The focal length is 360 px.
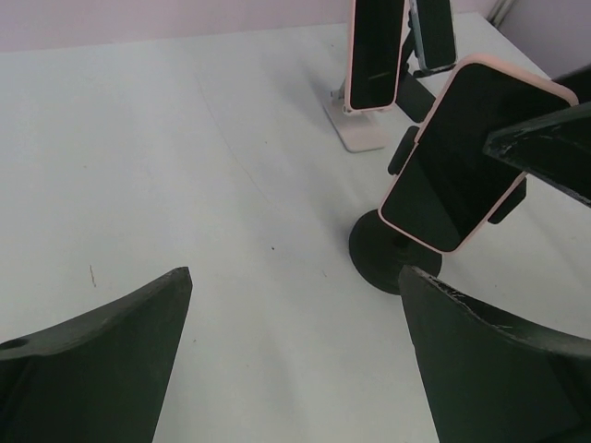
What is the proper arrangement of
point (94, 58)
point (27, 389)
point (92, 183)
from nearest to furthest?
point (27, 389) → point (92, 183) → point (94, 58)

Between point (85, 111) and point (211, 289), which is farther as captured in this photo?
point (85, 111)

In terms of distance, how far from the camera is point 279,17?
0.63 m

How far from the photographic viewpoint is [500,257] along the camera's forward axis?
459 mm

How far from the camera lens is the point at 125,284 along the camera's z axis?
1.187ft

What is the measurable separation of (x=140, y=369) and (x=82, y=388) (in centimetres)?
2.8

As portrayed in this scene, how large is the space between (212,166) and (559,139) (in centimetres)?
36.9

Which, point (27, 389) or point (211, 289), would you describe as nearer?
point (27, 389)

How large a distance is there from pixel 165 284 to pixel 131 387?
3.5 cm

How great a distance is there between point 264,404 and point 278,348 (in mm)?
52

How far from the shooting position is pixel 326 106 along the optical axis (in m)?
0.55

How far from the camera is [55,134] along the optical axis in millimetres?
445

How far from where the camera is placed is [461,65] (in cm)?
21.5

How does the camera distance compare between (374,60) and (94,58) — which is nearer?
(374,60)

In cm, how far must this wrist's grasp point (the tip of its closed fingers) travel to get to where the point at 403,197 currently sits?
17.2

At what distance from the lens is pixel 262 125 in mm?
511

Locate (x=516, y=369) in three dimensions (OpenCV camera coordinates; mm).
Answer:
(42, 28, 69)

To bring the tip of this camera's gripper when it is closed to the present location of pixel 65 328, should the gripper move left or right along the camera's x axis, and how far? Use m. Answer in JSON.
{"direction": "left", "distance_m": 0.055}

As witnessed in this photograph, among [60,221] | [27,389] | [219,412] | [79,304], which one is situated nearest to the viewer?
[27,389]

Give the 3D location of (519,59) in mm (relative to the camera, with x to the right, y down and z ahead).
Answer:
(454, -340, 735)

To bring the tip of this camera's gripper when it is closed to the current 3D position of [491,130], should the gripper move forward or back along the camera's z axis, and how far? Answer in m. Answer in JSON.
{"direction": "forward", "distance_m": 0.079}

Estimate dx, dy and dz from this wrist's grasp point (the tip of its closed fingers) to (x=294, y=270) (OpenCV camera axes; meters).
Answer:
(-0.003, 0.034, 0.252)

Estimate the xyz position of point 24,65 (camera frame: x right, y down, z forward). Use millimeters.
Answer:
(-381, -220, 497)

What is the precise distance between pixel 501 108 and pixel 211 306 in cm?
30.1

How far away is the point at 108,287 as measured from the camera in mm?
357

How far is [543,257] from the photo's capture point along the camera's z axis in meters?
0.47

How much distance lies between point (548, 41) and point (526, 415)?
3.163 feet
